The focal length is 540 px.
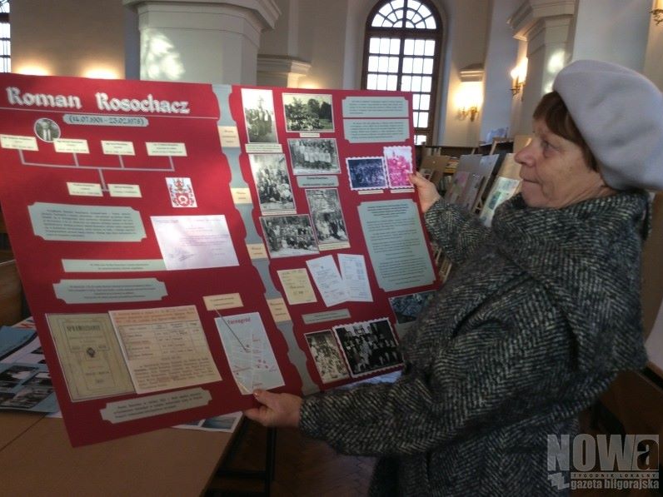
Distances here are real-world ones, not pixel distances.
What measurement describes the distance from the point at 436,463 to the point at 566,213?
56cm

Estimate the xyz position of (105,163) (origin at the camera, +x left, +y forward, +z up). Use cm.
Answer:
(43, 104, 16)

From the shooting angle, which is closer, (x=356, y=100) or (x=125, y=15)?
(x=356, y=100)

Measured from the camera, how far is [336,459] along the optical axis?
2.77 m

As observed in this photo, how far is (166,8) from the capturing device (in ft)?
13.1

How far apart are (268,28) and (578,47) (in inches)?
133

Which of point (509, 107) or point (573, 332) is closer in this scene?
point (573, 332)

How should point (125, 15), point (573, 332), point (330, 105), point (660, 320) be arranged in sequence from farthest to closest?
1. point (125, 15)
2. point (660, 320)
3. point (330, 105)
4. point (573, 332)

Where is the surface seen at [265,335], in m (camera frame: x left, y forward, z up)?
(0.14, 1.17, -0.19)

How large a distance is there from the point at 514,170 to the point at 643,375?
979 millimetres

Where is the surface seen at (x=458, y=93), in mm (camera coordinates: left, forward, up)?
(-2892, 12339, 3526)

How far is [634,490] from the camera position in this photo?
61.6 inches

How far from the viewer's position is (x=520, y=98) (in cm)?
896

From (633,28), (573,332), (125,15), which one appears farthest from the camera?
(125,15)

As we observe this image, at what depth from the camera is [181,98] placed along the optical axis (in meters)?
1.12

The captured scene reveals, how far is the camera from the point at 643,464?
167 centimetres

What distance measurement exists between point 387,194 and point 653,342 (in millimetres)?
982

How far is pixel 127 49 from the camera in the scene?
29.8ft

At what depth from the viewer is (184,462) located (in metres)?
1.12

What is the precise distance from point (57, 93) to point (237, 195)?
15.4 inches

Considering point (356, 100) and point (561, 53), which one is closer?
point (356, 100)

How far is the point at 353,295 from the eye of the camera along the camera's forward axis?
1334 millimetres

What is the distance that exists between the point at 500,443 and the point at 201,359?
0.60 meters
